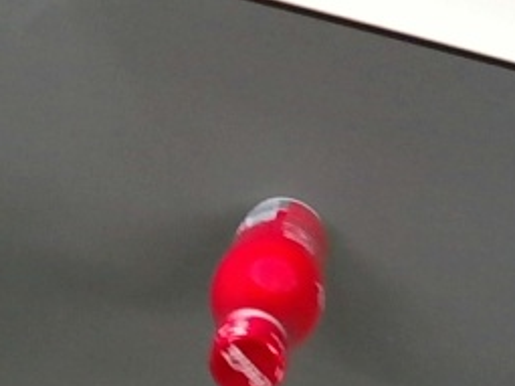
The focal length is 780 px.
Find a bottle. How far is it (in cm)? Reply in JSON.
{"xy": [265, 290], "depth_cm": 32.9}
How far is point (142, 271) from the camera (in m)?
0.470
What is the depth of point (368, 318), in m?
0.465
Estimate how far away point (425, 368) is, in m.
0.468
